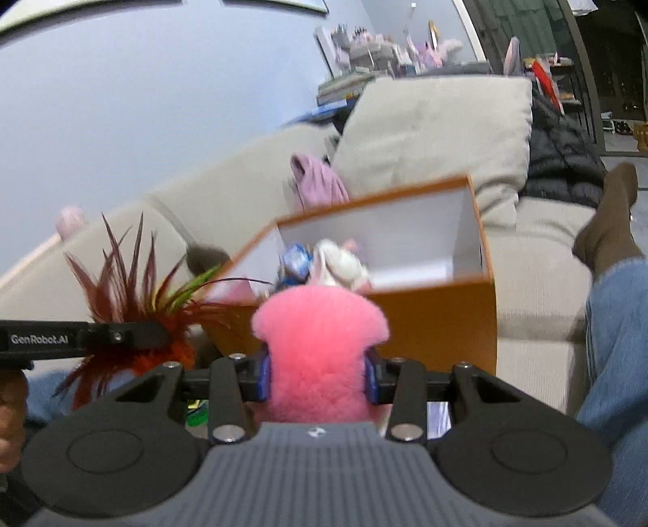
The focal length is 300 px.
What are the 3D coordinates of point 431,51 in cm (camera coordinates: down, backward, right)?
(-145.3, -153.1, 75.6)

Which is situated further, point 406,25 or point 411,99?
point 406,25

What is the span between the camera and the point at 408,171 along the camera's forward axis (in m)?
0.506

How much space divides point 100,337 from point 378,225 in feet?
1.145

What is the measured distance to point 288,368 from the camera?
3.86 inches

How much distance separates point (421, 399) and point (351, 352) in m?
0.037

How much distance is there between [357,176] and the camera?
1.899 ft

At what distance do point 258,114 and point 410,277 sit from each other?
2.681 feet

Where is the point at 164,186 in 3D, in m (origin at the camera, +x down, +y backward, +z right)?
(-0.159, -0.513, -0.293)

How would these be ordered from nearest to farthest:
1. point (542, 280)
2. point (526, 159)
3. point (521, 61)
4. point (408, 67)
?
point (542, 280), point (526, 159), point (521, 61), point (408, 67)

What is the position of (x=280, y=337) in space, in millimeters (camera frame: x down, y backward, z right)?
(25, -107, -13)

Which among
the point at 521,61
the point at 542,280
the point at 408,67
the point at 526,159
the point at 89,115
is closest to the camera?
the point at 542,280

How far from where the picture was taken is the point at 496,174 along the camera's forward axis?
41.4 centimetres

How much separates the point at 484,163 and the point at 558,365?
0.350 metres

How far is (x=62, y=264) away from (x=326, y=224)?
416 millimetres

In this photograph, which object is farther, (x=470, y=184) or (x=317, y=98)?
(x=317, y=98)

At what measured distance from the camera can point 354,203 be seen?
0.397 metres

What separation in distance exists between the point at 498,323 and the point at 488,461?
0.934 feet

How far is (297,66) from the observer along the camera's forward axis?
1.061 meters

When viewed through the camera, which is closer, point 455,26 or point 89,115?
point 89,115

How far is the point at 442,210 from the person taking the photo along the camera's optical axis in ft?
1.146

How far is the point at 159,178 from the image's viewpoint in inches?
26.48

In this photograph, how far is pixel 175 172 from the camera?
706mm
